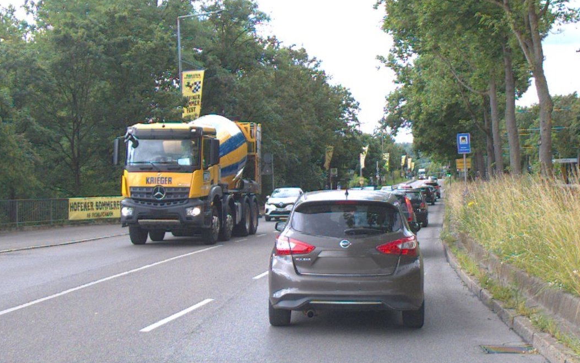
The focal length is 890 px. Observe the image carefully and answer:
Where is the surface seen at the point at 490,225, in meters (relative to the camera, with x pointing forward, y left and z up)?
(16.25, -3.65, -0.76)

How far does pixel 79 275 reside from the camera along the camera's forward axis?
1608 centimetres

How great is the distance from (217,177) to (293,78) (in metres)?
52.1

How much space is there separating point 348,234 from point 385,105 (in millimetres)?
60243

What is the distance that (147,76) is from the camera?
4367cm

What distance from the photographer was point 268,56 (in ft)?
228

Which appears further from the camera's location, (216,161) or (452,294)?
(216,161)

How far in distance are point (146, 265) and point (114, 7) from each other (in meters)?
34.2

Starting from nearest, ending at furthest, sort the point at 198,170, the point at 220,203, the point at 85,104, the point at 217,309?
the point at 217,309 < the point at 198,170 < the point at 220,203 < the point at 85,104

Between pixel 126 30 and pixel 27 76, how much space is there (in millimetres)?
6364

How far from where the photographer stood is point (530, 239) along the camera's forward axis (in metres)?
13.4

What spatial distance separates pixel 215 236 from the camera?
25.3 metres

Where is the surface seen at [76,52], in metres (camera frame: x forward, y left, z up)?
(42.72, 10.18, 5.86)

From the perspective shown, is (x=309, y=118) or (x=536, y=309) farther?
(x=309, y=118)

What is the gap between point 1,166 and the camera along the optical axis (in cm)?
3657

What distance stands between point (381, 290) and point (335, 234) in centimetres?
74

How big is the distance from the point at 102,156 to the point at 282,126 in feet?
63.7

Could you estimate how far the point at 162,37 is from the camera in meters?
43.8

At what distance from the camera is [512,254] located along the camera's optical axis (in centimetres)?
1351

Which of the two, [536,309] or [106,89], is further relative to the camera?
[106,89]

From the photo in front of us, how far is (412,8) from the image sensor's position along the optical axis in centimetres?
2850

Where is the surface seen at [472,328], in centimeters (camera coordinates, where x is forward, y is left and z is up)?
(1000, -205, -158)

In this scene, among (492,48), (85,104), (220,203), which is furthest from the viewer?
(85,104)
